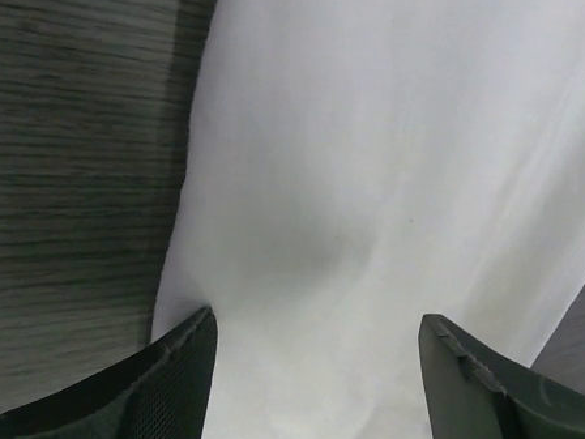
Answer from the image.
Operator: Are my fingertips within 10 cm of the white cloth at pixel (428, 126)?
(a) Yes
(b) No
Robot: (a)
